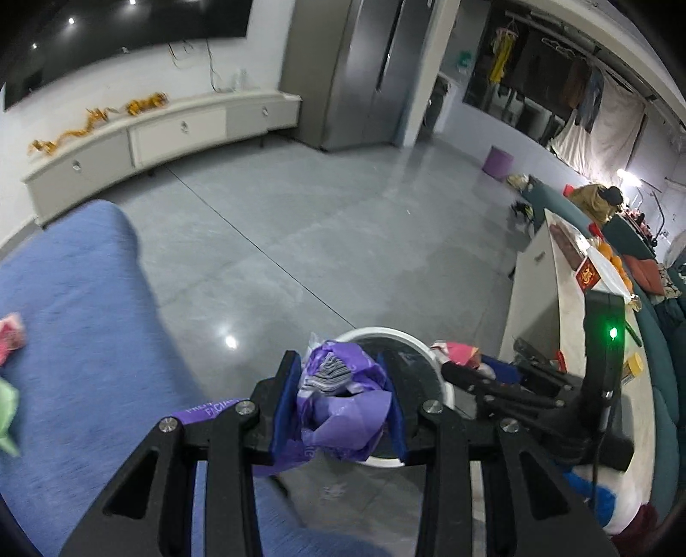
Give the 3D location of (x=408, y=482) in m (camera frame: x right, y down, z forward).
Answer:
(0.172, 0.476, 0.500)

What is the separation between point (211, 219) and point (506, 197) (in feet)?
8.397

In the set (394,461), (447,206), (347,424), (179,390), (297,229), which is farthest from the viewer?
(447,206)

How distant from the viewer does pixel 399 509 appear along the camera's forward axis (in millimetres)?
449

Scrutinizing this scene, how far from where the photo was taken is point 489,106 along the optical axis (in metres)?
2.428

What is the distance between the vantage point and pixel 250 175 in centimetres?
128.9

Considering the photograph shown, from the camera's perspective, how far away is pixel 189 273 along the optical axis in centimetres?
78.0

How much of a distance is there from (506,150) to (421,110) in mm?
1478

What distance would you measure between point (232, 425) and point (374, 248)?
102.5 cm

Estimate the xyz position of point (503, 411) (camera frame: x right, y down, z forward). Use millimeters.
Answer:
(101, 75, 124)

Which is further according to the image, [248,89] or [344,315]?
[248,89]

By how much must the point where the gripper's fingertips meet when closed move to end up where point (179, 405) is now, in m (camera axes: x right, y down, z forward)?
(-0.110, 0.046, 0.013)

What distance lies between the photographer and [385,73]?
1434 mm

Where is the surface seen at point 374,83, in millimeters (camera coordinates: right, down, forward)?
(257, -1480, 1458)

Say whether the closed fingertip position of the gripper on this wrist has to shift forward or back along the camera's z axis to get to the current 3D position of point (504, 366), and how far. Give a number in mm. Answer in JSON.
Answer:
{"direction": "forward", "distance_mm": 66}

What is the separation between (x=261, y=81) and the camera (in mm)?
1416

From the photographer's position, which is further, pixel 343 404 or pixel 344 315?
pixel 344 315

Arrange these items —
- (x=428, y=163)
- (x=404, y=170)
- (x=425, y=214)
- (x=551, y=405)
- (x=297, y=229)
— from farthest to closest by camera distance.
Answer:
(x=428, y=163), (x=404, y=170), (x=425, y=214), (x=297, y=229), (x=551, y=405)

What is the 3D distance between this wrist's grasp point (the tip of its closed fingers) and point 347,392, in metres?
0.037

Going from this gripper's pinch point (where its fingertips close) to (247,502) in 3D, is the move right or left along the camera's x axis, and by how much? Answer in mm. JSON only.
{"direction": "left", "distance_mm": 21}

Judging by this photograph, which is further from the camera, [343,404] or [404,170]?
[404,170]

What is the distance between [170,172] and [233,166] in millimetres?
393

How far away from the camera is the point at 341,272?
92.4 cm

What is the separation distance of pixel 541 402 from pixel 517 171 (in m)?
3.693

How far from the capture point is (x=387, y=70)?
1425 mm

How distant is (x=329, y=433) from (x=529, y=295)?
2.960 feet

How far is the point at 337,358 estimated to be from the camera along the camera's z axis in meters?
0.104
